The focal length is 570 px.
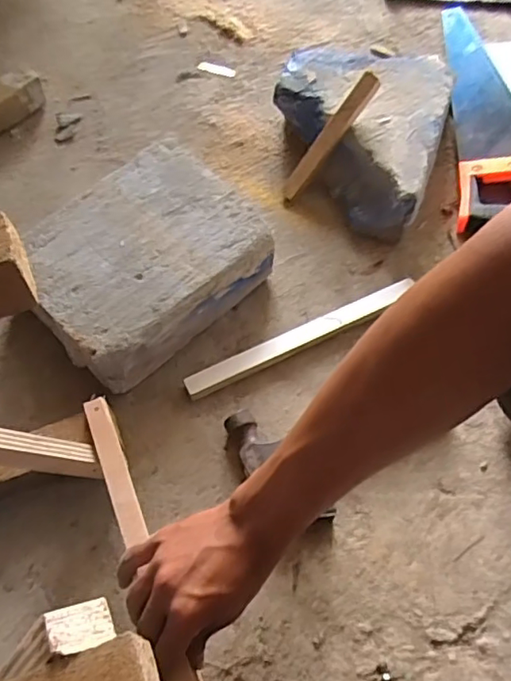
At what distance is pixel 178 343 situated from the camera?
60.0 centimetres

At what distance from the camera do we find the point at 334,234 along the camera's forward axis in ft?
2.310

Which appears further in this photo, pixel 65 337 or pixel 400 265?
pixel 400 265

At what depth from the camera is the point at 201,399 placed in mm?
578

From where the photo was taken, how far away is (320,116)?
2.338 ft

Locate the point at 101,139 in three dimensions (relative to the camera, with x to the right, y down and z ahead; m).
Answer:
(-0.212, -0.274, 0.779)

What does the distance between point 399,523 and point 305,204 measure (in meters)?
0.402

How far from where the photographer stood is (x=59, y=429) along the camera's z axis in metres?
0.517

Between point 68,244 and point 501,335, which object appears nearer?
point 501,335

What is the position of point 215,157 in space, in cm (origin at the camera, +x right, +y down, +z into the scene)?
(-5.5, -24.0, 76.2)

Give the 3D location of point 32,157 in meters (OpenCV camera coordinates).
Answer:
(-0.306, -0.249, 0.767)

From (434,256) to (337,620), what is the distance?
16.06 inches

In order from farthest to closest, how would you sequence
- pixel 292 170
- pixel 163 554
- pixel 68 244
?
pixel 292 170, pixel 68 244, pixel 163 554

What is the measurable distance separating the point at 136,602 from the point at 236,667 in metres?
0.111

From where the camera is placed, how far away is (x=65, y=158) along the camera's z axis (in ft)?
2.521

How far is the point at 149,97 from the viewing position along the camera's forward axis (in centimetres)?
82.3

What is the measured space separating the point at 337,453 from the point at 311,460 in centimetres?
1.9

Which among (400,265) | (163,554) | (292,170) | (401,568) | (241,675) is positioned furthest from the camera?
(292,170)

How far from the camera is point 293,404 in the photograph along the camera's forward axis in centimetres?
57.7

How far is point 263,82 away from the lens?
0.845 m

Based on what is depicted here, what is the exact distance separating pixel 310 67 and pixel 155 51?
0.273 metres

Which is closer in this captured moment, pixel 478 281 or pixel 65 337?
pixel 478 281

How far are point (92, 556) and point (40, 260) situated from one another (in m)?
0.305
